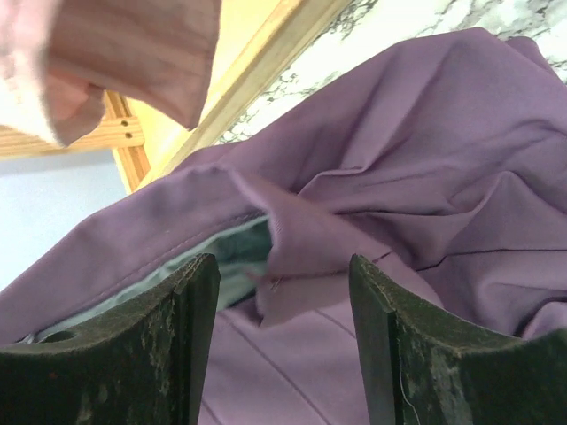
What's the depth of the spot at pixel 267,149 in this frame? Around 197 mm
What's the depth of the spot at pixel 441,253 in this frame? Around 246 mm
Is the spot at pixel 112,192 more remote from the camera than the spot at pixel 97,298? Yes
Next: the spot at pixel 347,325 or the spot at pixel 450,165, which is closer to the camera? The spot at pixel 347,325
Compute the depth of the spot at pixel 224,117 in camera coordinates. Around 443 mm
